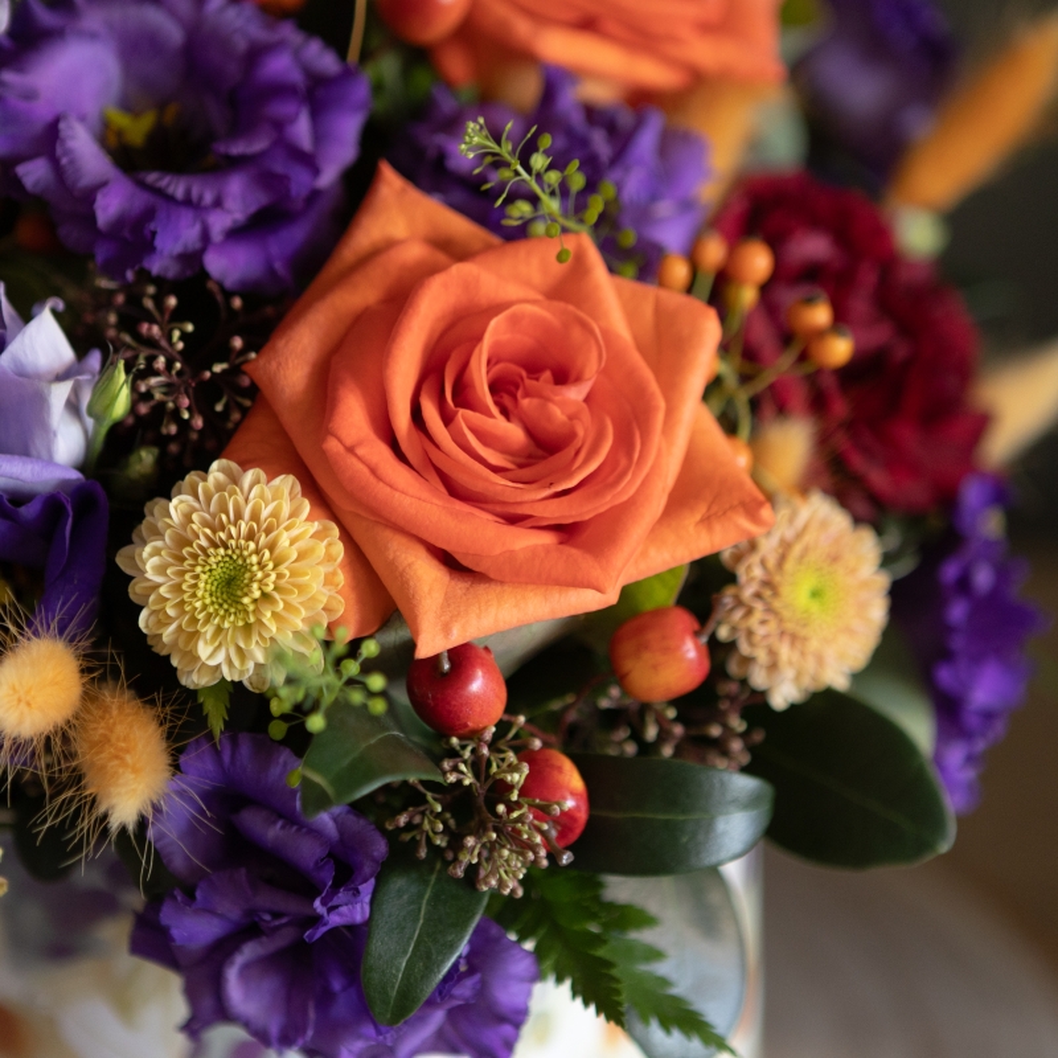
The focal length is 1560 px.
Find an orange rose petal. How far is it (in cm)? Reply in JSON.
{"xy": [286, 458], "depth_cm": 24.6}
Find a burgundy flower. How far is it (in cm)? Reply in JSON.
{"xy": [894, 335], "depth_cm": 33.3}
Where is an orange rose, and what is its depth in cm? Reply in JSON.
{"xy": [492, 422], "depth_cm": 24.0}
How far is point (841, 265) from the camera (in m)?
0.327
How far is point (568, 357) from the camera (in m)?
0.250
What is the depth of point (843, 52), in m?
0.394
